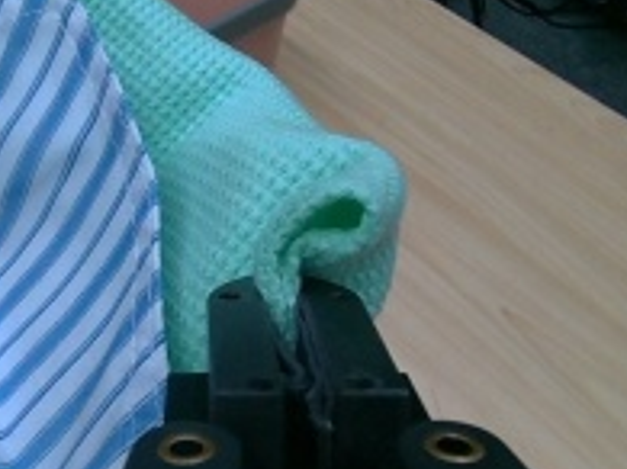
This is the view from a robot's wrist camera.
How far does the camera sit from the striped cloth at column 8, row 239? Estimated at 4.8 inches.
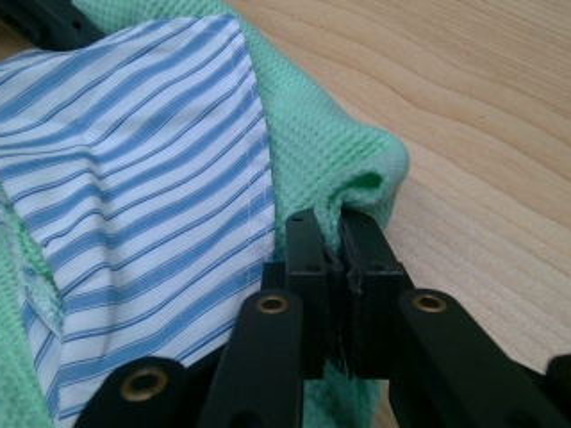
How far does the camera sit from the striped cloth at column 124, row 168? Estimated at 4.7 inches.
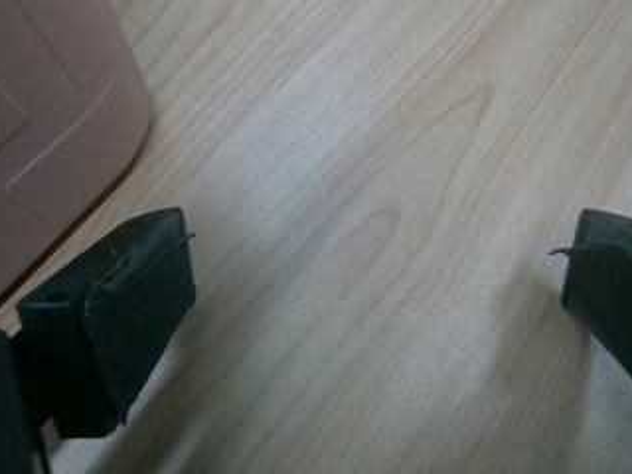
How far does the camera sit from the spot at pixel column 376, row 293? Estimated at 3.9 inches.
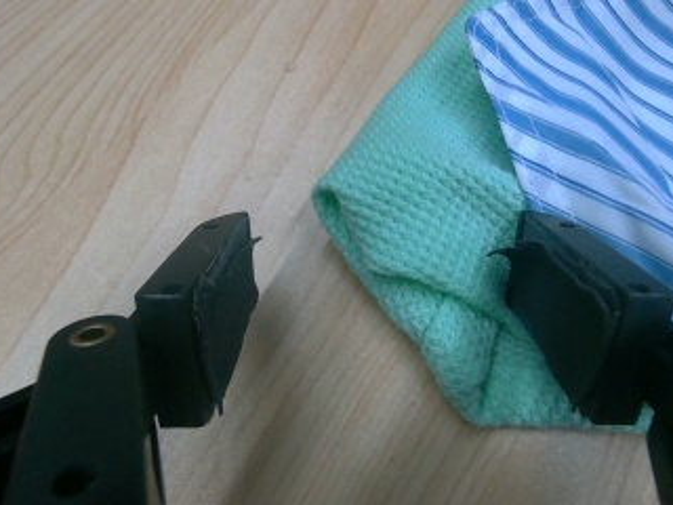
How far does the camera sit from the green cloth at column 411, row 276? Estimated at 3.3 inches.
